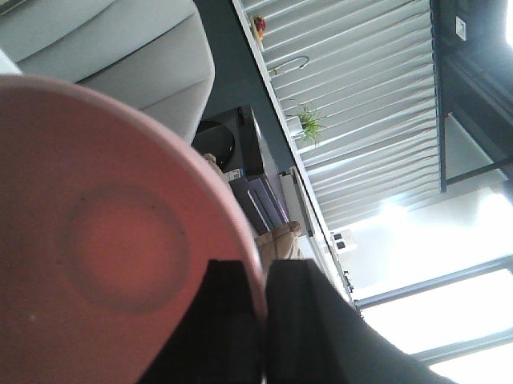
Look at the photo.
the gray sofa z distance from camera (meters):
0.982
